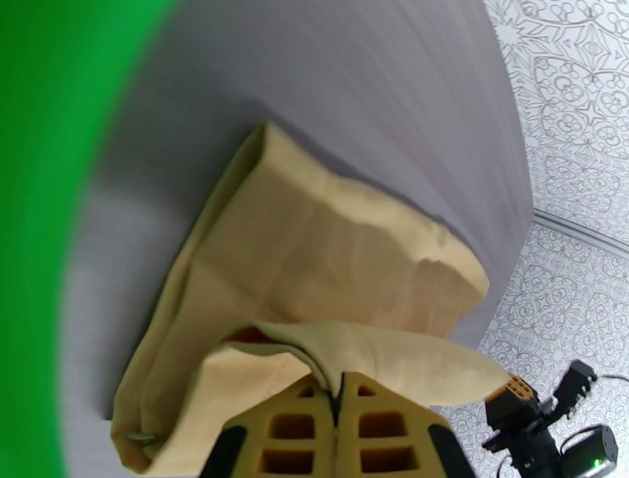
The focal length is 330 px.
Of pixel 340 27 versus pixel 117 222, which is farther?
pixel 340 27

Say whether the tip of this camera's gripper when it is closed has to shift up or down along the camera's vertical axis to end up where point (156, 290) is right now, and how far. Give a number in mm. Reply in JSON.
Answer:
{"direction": "up", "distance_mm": 27}

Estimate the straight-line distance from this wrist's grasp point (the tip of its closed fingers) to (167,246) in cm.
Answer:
7.7

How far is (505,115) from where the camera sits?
33.9cm

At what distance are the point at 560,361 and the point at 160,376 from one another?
85.3cm

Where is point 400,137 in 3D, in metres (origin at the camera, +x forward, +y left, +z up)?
(0.193, -0.047, 0.059)

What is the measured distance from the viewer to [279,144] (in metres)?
0.13

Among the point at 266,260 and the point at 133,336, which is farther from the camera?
the point at 266,260

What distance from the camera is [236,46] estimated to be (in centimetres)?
10.3

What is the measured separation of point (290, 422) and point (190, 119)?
0.10m

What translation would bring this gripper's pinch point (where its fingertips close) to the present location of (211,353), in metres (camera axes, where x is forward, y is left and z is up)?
(0.040, 0.051, -0.003)

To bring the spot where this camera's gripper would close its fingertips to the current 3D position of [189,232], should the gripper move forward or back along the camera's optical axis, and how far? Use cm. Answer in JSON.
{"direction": "forward", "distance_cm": 2.7}

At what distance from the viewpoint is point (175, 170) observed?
105 millimetres

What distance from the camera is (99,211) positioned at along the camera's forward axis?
0.290 ft

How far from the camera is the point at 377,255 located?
0.20 m

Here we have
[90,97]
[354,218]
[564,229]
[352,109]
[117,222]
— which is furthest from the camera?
[564,229]

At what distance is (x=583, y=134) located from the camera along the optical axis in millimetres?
318

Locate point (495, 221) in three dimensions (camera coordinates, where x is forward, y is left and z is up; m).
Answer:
(0.430, -0.248, 0.018)

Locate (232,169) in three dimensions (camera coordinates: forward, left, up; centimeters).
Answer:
(12.0, 3.5, 2.4)

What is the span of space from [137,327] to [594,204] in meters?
0.69

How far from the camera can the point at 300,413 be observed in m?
0.07

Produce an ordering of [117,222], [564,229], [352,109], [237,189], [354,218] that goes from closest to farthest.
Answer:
[117,222]
[237,189]
[352,109]
[354,218]
[564,229]

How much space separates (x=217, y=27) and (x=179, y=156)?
0.159ft

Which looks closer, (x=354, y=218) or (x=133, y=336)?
(x=133, y=336)

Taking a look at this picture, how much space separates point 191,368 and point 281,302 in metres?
0.06

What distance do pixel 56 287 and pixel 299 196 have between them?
0.357 ft

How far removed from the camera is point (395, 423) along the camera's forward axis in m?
0.07
